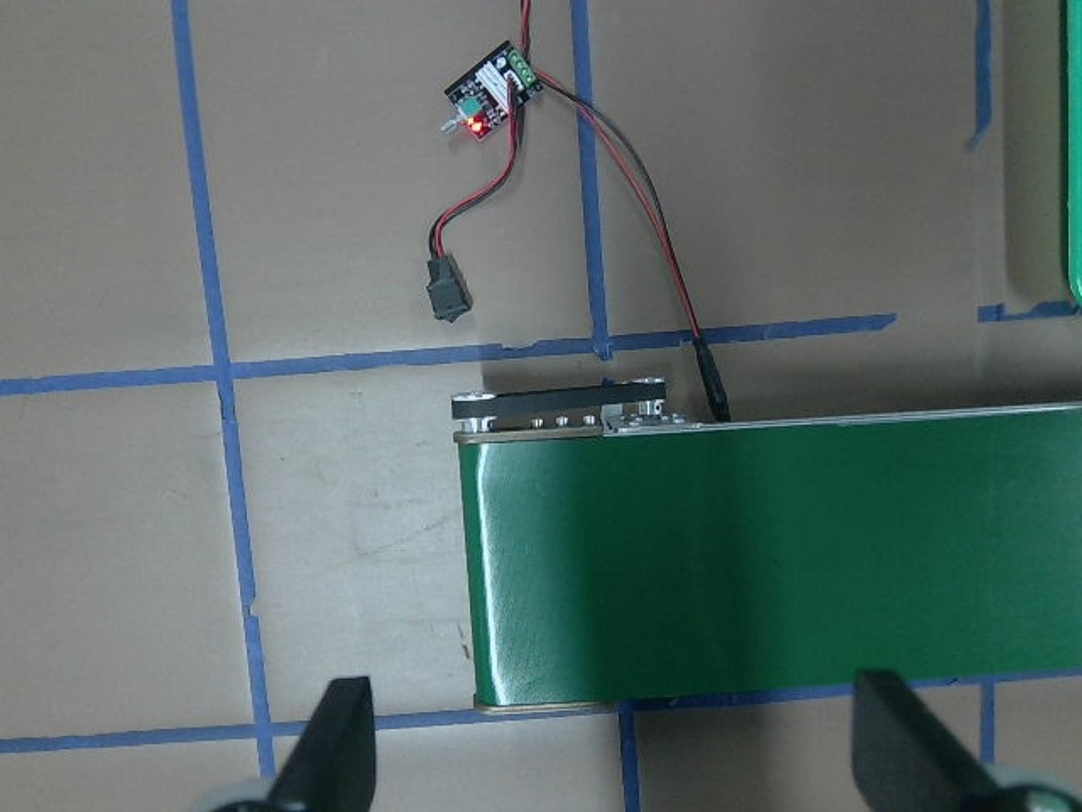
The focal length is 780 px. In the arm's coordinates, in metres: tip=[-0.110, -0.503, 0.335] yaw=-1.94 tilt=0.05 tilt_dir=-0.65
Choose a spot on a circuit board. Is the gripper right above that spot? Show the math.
Circuit board: pixel (479, 93)
Spot straight below the gripper: (565, 482)
Offset right in the picture ≈ -0.046 m
Offset up in the picture ≈ 0.228 m
Picture right, in the arm's axes = (cos(yaw), sin(yaw)) = (cos(-1.94), sin(-1.94)) = (-0.361, -0.933)
Picture up, in the arm's axes = (-sin(yaw), cos(yaw)) = (0.933, -0.361)
Move = offset right × picture right + offset up × picture up = -0.046 × (-0.361, -0.933) + 0.228 × (0.933, -0.361) = (0.229, -0.039) m
New position = tip + move = (-0.110, -0.503) + (0.229, -0.039) = (0.119, -0.542) m
Distance to move = √(0.229² + (-0.039)²) = 0.232 m
Lined up (within 0.02 m)? 0.232 ≥ 0.02, so no
